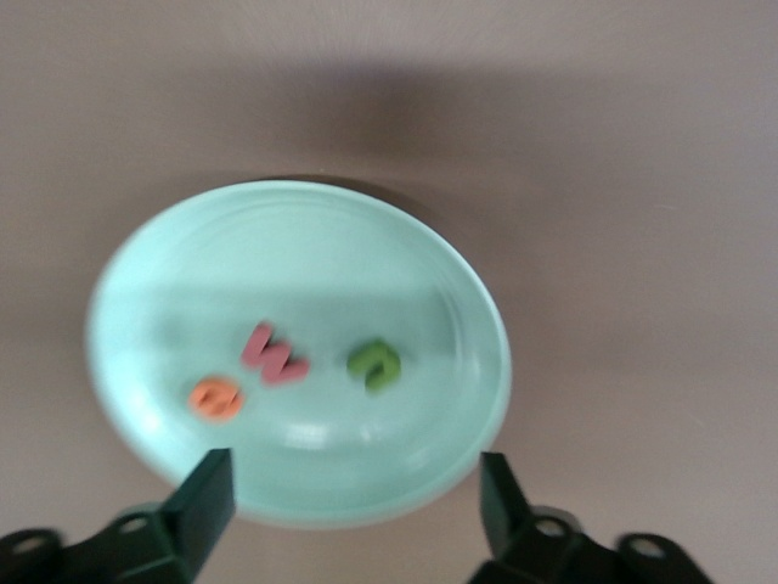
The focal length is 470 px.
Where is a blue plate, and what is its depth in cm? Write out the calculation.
Position in the image: (322, 262)
Edge pixels: (109, 264), (492, 439)
Apparent size = sqrt((492 - 109)^2 + (439 - 264)^2) = 421 px
Actual size: about 19.5 cm
Distance from the camera = focal length * actual size / apparent size = 470 * 19.5 / 421 = 21.8 cm
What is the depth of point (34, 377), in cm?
26.0
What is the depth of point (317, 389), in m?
0.253
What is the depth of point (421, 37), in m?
0.181
